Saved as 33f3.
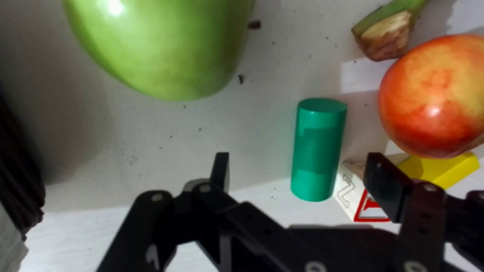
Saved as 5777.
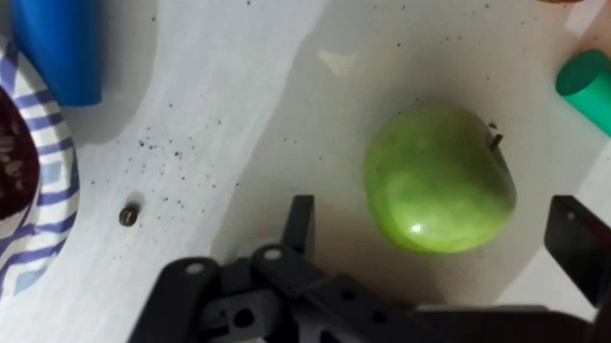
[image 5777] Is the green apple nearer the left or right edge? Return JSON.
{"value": "right"}
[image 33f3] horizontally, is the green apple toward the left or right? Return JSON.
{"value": "left"}
